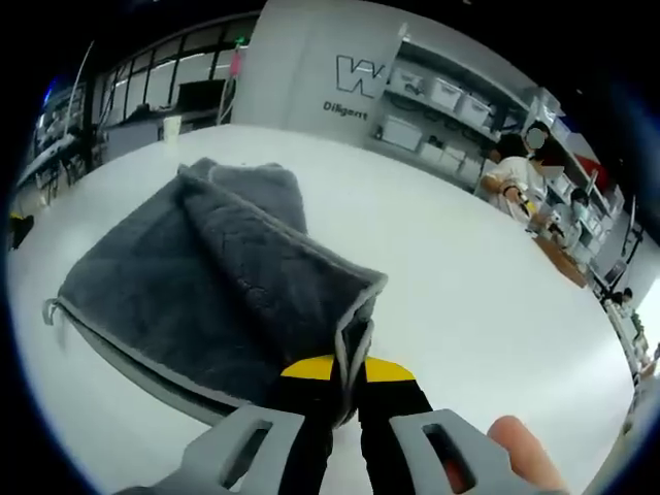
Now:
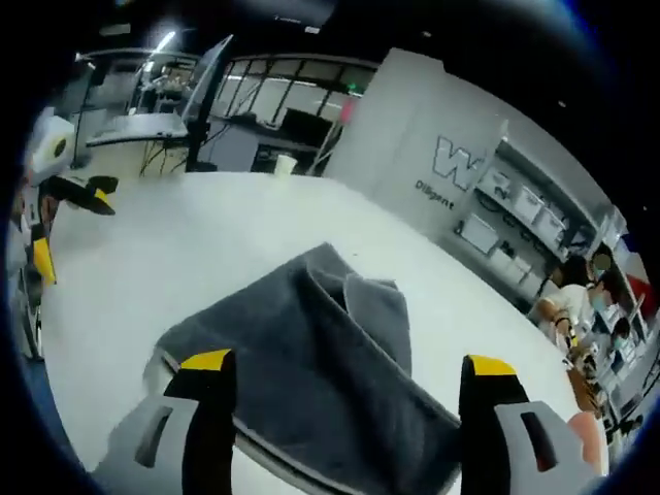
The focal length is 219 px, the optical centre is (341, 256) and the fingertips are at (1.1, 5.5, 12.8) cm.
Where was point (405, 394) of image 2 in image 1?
[281, 244]
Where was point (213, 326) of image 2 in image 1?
[97, 256]
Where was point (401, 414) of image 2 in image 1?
[279, 267]
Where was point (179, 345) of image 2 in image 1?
[70, 285]
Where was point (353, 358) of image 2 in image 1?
[210, 219]
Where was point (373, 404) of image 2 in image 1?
[235, 261]
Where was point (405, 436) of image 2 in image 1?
[289, 294]
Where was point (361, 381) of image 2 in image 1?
[219, 238]
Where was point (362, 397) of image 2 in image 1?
[221, 257]
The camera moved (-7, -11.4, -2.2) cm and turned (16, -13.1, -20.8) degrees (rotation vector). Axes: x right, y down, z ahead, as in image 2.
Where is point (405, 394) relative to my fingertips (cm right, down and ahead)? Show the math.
Same point in image 1: (281, 244)
Lens distortion: too large to triangulate
Depth by eye ≈ 16.7 cm
Right of the camera ≈ 5.9 cm
Down from the camera ≈ 12.8 cm
From the fingertips = (right, down, depth) − fingertips = (5.9, 12.8, 16.7) − (1.1, 5.5, 12.8) = (4.8, 7.3, 3.9) cm
Would closing now pinch that exact spot? no
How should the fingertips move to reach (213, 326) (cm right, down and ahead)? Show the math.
Same point in image 1: (97, 256)
Lens distortion: too large to triangulate
Depth by eye ≈ 18.7 cm
Right of the camera ≈ -13.0 cm
Down from the camera ≈ 7.1 cm
From the fingertips = (right, down, depth) − fingertips = (-13.0, 7.1, 18.7) − (1.1, 5.5, 12.8) = (-14.1, 1.6, 5.9) cm
Would closing now pinch that exact spot? no
